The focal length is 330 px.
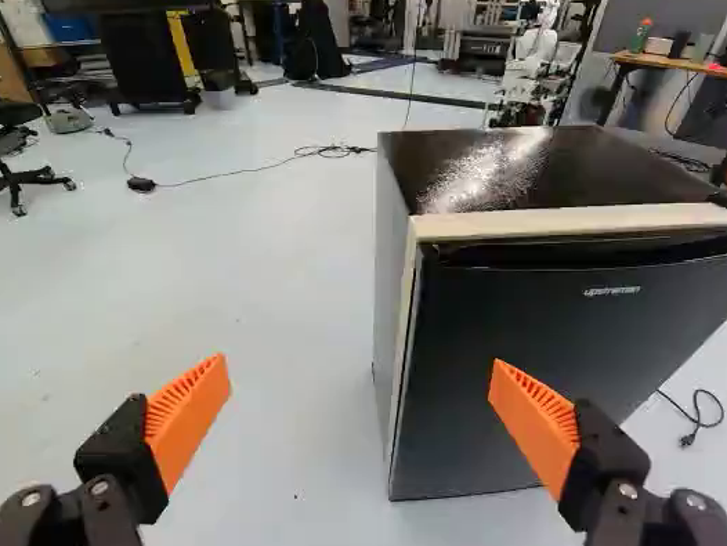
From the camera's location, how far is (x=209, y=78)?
12.089 feet

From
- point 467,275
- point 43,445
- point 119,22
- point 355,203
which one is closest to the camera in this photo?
point 467,275

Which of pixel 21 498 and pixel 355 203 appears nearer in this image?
pixel 21 498

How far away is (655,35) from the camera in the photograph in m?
2.418

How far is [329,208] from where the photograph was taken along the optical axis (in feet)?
6.826

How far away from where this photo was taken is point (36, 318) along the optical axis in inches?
52.27

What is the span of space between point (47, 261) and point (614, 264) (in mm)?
2272

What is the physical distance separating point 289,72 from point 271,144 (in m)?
2.902

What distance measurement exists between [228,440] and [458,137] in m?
0.995

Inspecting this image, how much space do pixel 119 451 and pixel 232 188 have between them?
95.71 inches

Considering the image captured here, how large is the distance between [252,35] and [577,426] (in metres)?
7.688

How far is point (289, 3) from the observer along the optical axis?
513.1 centimetres

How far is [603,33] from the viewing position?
2.621m

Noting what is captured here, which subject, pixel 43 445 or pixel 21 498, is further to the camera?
pixel 43 445

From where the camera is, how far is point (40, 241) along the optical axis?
179.1 cm

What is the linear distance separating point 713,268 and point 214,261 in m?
1.707

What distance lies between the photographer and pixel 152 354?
1.186 metres

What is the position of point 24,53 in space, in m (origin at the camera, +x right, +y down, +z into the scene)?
(-3.892, -2.525, 3.762)

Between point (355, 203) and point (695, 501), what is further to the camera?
point (355, 203)

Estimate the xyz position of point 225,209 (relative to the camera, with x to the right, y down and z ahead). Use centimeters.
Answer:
(-85.0, -38.7, 207.1)

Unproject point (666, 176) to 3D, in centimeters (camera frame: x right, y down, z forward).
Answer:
(46.5, -14.7, 50.2)

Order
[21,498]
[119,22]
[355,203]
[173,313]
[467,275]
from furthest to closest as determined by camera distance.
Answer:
[119,22] → [355,203] → [173,313] → [467,275] → [21,498]

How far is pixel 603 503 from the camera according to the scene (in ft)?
0.306
